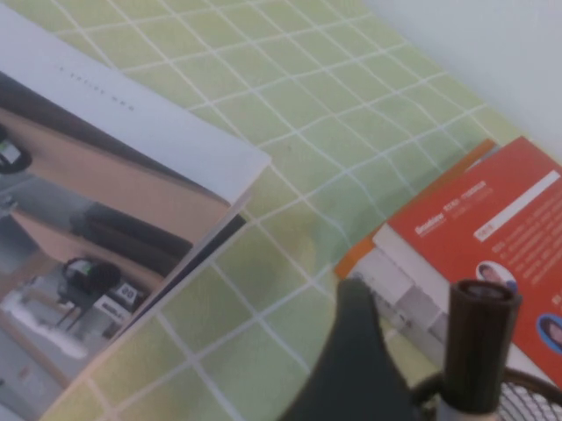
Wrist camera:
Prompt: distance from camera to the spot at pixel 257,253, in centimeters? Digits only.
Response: 28.9

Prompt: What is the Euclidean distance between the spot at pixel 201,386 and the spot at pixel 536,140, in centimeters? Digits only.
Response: 38.9

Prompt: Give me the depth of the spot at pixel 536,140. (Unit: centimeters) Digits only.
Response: 47.7

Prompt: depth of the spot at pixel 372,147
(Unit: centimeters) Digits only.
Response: 38.6

